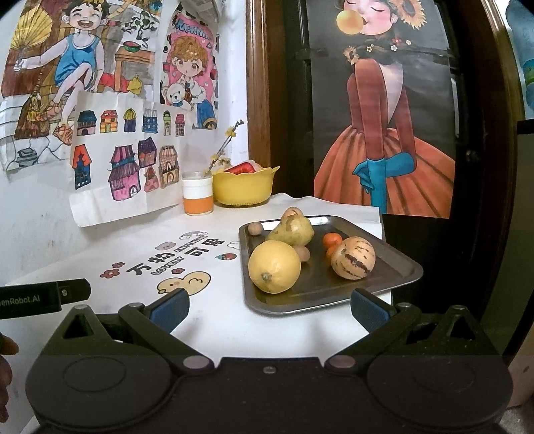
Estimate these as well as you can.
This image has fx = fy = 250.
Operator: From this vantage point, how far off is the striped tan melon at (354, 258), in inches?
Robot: 10 in.
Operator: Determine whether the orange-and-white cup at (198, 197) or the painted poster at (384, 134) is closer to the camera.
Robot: The orange-and-white cup.
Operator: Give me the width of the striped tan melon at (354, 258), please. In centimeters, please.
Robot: 5 cm.
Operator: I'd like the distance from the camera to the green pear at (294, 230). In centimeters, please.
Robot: 36 cm.
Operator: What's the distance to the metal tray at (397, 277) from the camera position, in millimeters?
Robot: 260 mm.
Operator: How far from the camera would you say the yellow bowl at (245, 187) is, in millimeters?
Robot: 644 mm.
